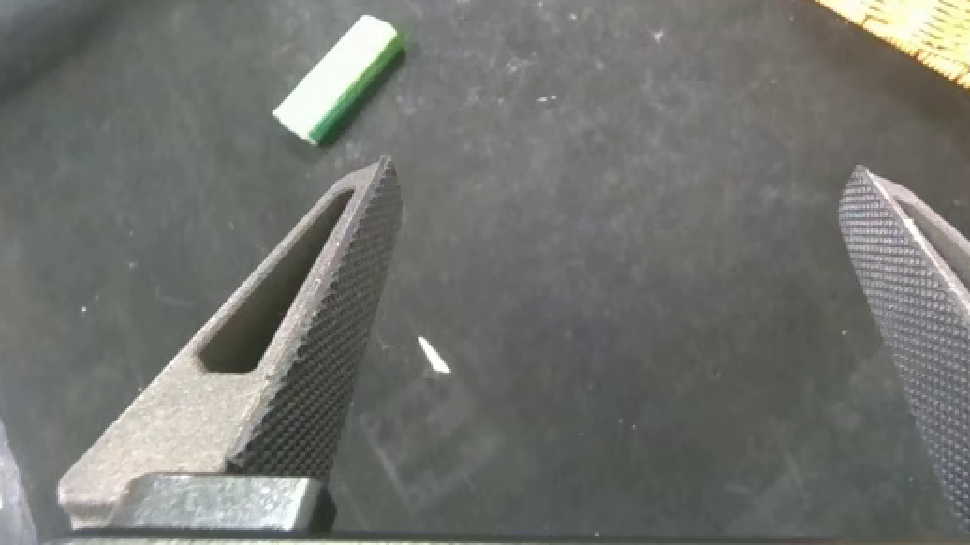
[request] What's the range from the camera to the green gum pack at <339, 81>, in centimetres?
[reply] The green gum pack at <339, 81> has a depth from the camera of 34.4 centimetres.
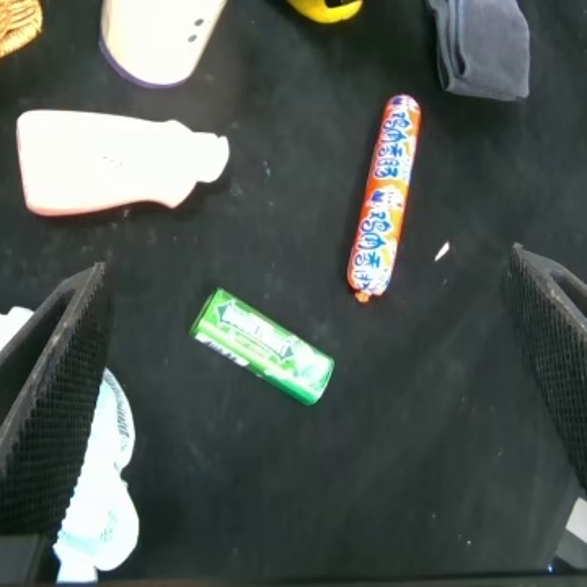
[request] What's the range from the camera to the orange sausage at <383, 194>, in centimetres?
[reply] The orange sausage at <383, 194> has a depth from the camera of 35.2 centimetres.
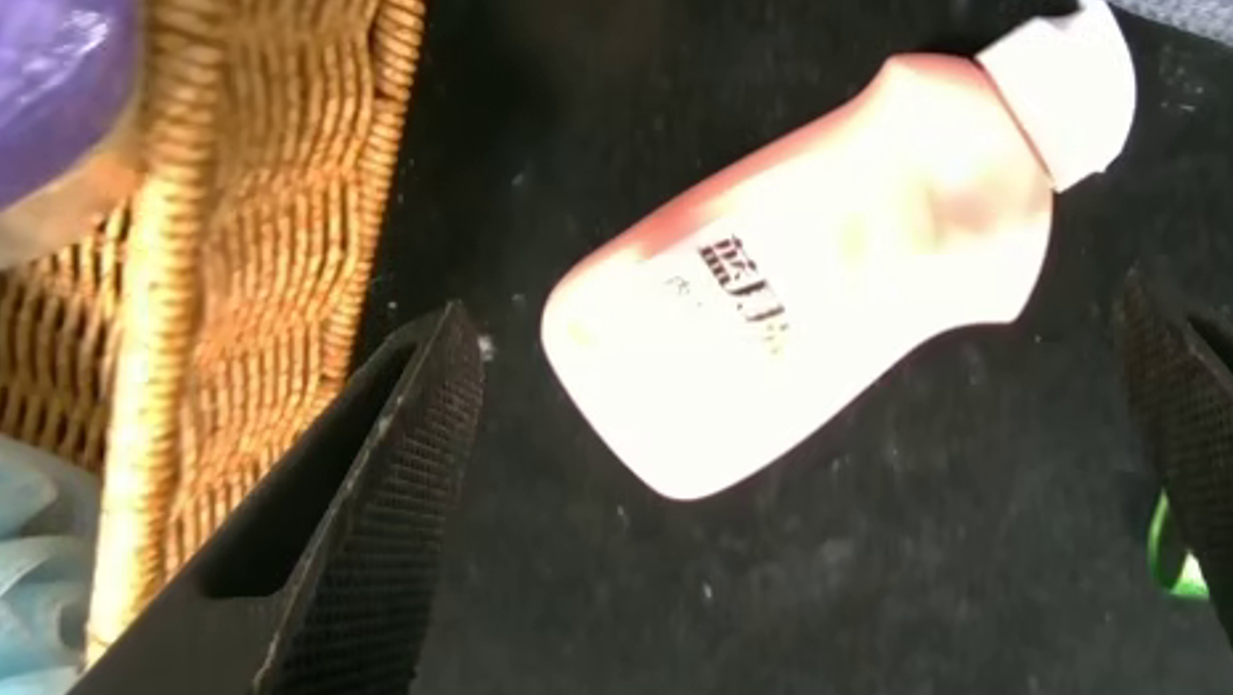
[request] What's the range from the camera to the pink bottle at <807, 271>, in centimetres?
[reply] The pink bottle at <807, 271> has a depth from the camera of 15.0 centimetres.
